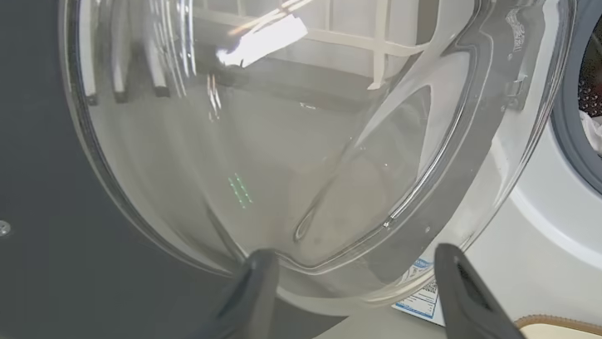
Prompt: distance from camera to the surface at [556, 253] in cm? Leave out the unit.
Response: 45.5

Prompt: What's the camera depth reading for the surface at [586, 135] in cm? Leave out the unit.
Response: 45.4

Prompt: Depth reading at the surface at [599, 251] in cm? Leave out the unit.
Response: 44.1

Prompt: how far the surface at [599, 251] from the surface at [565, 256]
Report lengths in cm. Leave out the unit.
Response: 4.2

